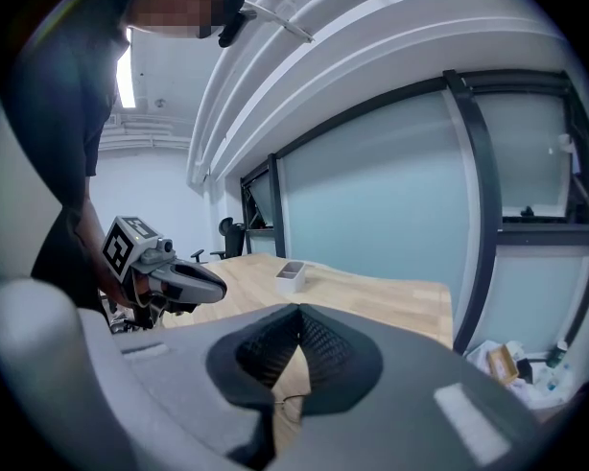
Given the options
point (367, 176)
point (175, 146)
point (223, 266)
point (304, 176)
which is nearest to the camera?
point (367, 176)

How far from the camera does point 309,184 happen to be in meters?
1.34

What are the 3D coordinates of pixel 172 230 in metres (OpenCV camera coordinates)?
(-2.360, -0.079, 2.332)

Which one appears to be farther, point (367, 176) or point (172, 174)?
point (172, 174)

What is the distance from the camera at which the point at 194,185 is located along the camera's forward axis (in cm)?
258.3

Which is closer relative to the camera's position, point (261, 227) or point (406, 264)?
point (406, 264)

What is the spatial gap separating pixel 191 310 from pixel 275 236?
1.52 metres

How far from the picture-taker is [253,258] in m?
1.18

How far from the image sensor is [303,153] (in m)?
1.33

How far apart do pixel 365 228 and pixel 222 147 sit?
2094 millimetres

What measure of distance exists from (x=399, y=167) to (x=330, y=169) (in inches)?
21.82

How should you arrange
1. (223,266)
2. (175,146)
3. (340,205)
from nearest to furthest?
1. (223,266)
2. (340,205)
3. (175,146)

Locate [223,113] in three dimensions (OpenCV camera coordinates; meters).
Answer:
(-0.657, -1.109, 1.013)

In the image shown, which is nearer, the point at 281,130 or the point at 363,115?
the point at 363,115

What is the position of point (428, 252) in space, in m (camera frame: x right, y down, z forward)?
(0.820, 0.112, 0.691)

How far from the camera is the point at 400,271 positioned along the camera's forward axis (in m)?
0.84

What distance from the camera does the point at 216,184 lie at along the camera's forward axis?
262.2cm

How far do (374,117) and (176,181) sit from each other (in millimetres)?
3350

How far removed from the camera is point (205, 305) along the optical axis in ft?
1.59

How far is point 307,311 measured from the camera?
10.1 cm

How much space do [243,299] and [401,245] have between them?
3.166 ft

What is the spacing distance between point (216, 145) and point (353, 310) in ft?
6.89

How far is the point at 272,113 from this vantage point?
1.09 meters
